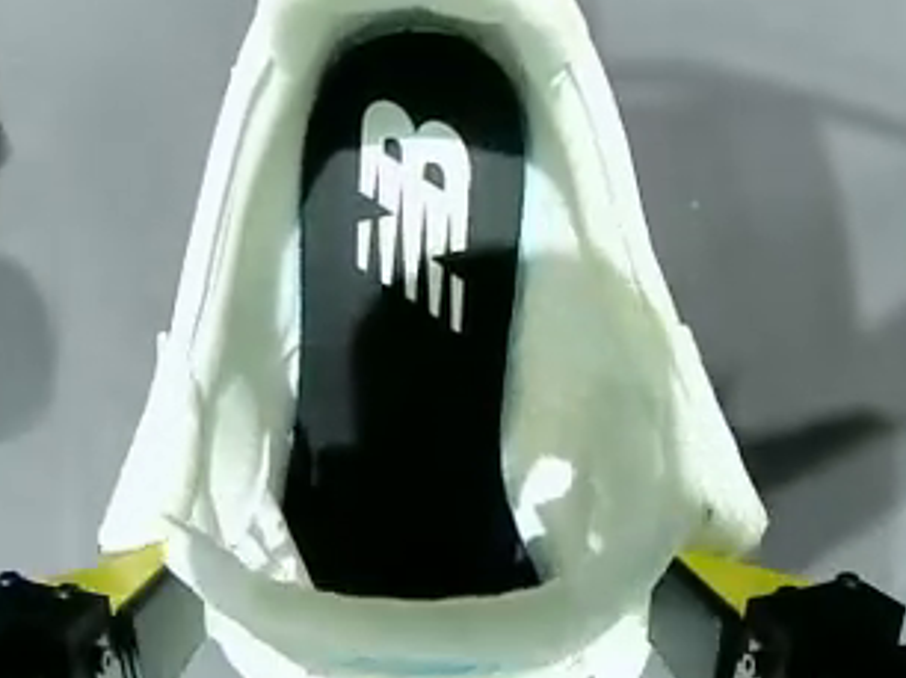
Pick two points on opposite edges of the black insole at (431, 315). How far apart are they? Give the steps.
Actual size ≈ 5.6 cm
Edge pixels: (304, 319), (511, 314)
Apparent size = √((511 - 304)² + (319 - 314)²) = 207 px
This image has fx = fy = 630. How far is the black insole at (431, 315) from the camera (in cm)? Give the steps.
Distance = focal length · actual size / apparent size = 630 · 5.6 / 207 = 17.0 cm
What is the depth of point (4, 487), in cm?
20.5
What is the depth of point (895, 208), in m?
0.206
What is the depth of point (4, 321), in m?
0.199
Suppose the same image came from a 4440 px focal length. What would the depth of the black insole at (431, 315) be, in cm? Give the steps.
Distance = focal length · actual size / apparent size = 4440 · 5.6 / 207 = 120.1 cm
